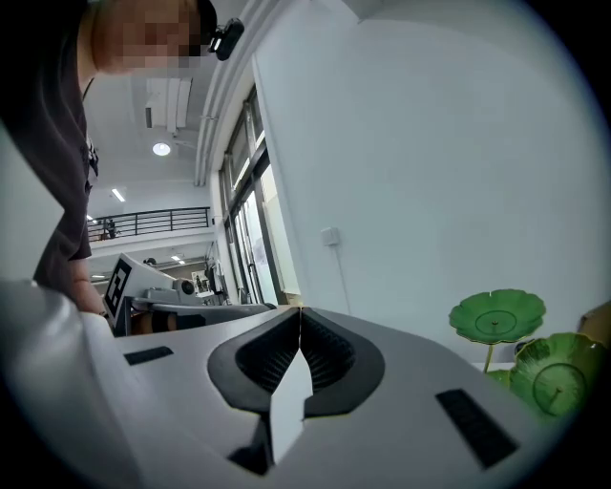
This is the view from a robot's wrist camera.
measured depth of the spot at (263, 122): 1123mm
direct distance the spot at (271, 153)–the spot at (423, 303): 1362mm
the spot at (394, 207) / the spot at (396, 121) distance: 348mm
more remote of the spot at (394, 207) and the spot at (189, 130): the spot at (189, 130)
foreground pick, the spot at (303, 182) vs the spot at (396, 121): the spot at (396, 121)
depth to the spot at (271, 153): 1083mm
depth at the spot at (423, 303): 425mm
